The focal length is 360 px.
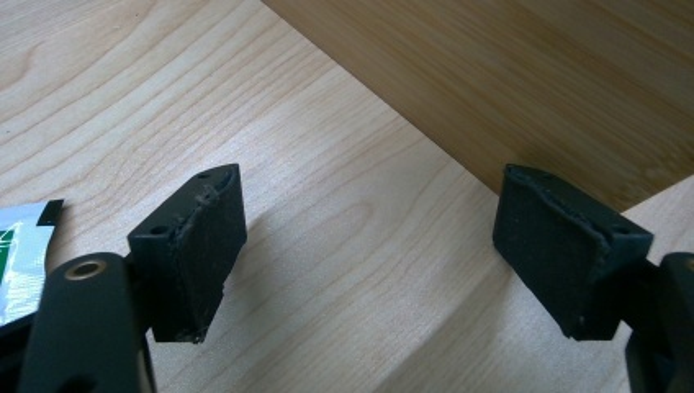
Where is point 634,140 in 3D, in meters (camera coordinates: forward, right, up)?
(0.068, 0.055, 0.011)

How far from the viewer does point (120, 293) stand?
0.183 ft

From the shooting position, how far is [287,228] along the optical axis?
103mm

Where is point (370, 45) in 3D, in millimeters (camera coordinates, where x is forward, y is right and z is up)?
(109, 7, 47)

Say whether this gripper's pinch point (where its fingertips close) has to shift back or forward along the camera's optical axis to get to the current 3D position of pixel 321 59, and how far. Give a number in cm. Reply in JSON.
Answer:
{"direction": "forward", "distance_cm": 1.9}

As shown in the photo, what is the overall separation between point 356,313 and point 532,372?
46 mm

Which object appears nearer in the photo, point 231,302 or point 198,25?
point 231,302

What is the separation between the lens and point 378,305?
0.309 feet

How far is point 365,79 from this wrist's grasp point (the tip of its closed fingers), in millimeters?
44

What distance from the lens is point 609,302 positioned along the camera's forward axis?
0.204 ft

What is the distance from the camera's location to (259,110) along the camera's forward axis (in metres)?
0.120

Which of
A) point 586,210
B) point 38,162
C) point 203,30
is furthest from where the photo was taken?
point 203,30

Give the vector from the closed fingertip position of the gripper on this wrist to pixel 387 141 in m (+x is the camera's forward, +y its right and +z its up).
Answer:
(0.004, 0.003, 0.020)

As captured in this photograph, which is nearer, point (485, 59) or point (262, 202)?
point (485, 59)

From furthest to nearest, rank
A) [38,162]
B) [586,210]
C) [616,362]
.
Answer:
[38,162], [616,362], [586,210]

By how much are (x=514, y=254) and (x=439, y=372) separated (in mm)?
35

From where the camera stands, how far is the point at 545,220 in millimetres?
71

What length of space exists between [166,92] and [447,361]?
122 mm

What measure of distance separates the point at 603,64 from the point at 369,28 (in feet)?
0.207

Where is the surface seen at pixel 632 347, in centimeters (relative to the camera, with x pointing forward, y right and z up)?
(6.0, 4.9, -2.6)

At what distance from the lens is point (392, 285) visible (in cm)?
9.6

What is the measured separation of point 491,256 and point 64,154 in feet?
0.443

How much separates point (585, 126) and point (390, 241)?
0.054m

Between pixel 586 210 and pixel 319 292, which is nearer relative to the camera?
pixel 586 210

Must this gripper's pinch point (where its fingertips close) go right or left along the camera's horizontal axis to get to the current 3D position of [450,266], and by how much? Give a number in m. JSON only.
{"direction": "right", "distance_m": 0.019}

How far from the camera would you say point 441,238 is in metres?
0.102

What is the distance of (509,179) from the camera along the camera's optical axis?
82 mm
